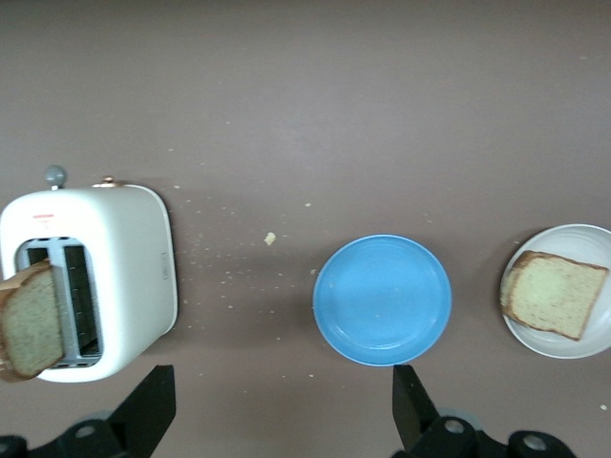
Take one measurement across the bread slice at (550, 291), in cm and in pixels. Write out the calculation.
Physical size ~ 10.7 cm
Opposite edges: (540, 329), (561, 257)
Size in pixels = sqrt((561 - 540)**2 + (329 - 257)**2) = 75 px
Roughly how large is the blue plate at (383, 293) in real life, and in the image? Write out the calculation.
Physical size ~ 19.8 cm
Opposite edges: (313, 300), (451, 300)
Size in pixels = 451 - 313 = 138 px
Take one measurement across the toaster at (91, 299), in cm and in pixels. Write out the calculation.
Physical size ~ 21.6 cm
Opposite edges: (79, 188), (100, 378)
Size in pixels = sqrt((100 - 79)**2 + (378 - 188)**2) = 191 px
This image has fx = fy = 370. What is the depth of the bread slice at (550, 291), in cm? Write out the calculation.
Distance from the camera = focal length * physical size / size in pixels = 370 * 10.7 / 75 = 52.8 cm
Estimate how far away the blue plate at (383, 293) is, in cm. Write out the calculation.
Distance from the camera = focal length * physical size / size in pixels = 370 * 19.8 / 138 = 53.1 cm
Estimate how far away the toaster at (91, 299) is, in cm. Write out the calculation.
Distance from the camera = focal length * physical size / size in pixels = 370 * 21.6 / 191 = 41.8 cm
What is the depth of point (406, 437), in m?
0.128
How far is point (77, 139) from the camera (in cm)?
54.2
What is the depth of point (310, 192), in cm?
54.2
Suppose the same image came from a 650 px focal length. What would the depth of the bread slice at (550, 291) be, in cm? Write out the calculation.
Distance from the camera = focal length * physical size / size in pixels = 650 * 10.7 / 75 = 92.7 cm
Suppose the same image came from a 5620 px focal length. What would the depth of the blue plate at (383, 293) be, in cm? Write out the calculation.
Distance from the camera = focal length * physical size / size in pixels = 5620 * 19.8 / 138 = 806.3 cm
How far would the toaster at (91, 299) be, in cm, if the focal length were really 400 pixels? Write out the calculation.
Distance from the camera = focal length * physical size / size in pixels = 400 * 21.6 / 191 = 45.2 cm
